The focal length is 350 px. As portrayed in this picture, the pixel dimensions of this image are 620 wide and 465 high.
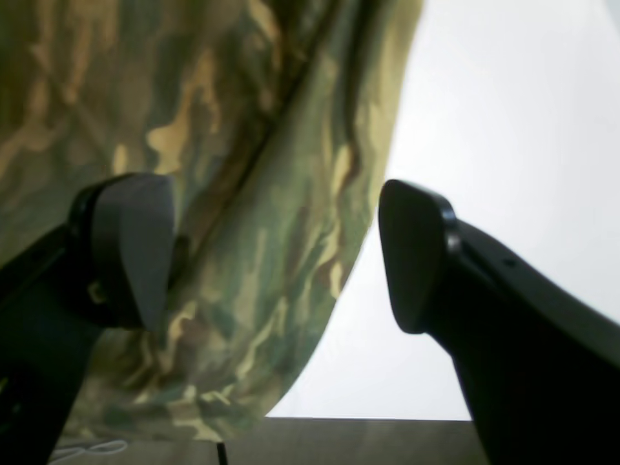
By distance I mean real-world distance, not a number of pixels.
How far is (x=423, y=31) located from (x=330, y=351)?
0.749ft

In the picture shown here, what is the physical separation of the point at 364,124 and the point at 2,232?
0.691 feet

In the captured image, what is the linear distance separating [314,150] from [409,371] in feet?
0.66

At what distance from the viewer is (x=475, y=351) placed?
72mm

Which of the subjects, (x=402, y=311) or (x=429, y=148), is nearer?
(x=402, y=311)

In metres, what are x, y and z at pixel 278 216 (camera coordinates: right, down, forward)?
(-0.019, -0.009, 0.207)

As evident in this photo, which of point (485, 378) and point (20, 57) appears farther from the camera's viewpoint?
point (20, 57)

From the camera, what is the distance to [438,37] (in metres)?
0.24

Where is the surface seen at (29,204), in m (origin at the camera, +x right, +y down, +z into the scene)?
(-0.146, -0.015, 0.169)

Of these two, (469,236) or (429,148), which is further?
(429,148)

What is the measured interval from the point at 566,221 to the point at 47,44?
1.305 feet

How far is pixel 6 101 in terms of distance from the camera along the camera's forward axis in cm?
15.7

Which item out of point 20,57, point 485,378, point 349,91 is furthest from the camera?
point 349,91

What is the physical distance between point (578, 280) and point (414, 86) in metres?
0.26

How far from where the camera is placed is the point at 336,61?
0.21 m

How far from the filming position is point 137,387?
0.20 m

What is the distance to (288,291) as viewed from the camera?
228 mm

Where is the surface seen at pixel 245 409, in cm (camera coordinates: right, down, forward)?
(-4.5, 12.2, 24.1)

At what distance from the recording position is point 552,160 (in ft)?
1.01

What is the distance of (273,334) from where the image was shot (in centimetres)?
23.3

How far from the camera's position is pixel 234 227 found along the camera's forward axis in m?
0.20

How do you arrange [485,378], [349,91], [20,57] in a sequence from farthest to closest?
[349,91]
[20,57]
[485,378]

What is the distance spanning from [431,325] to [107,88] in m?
0.18
